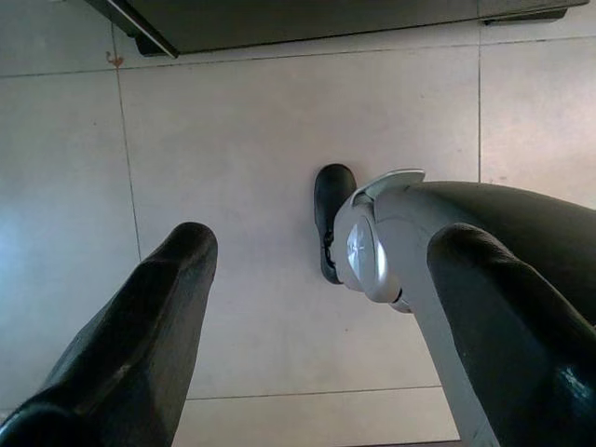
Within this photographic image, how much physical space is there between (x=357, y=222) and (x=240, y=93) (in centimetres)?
35.7

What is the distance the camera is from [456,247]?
9.2cm

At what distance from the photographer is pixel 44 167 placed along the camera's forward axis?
0.607m

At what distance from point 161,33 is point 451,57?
0.423 metres

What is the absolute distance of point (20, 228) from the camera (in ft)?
2.043

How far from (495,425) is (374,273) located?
0.702 feet

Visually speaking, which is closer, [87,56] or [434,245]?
[434,245]

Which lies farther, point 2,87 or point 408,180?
point 2,87

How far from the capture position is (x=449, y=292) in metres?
0.096

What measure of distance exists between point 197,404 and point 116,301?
692 mm

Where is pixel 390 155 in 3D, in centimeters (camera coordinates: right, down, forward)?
(14.1, -10.7, 59.9)

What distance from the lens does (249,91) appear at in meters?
0.586

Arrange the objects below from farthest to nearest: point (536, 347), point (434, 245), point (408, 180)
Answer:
point (408, 180)
point (434, 245)
point (536, 347)

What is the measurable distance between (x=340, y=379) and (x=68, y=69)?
0.671 meters

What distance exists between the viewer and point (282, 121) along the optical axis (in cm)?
59.2

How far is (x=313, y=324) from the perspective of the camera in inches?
25.34

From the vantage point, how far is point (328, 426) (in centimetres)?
66.9

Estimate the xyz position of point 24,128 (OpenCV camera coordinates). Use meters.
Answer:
(-0.440, -0.149, 0.599)

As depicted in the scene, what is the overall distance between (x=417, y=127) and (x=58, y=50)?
1.867 feet

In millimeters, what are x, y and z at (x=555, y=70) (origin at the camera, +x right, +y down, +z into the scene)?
(399, -239, 591)

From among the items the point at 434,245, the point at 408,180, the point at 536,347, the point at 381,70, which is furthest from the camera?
the point at 381,70

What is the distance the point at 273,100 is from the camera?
1.928 ft

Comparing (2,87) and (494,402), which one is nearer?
(494,402)
